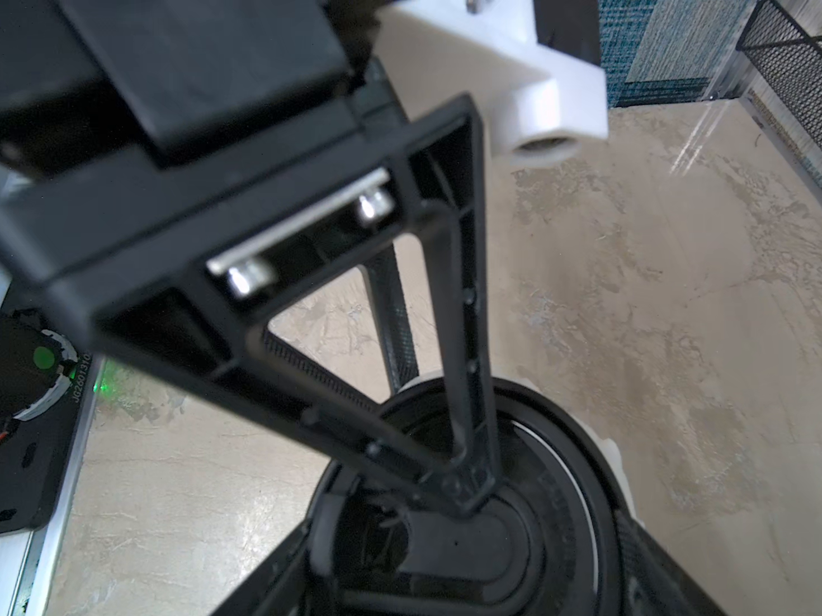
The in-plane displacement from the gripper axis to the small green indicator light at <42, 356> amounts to 0.299 metres left and 0.044 metres down.
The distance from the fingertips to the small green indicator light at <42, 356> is 0.343 metres.
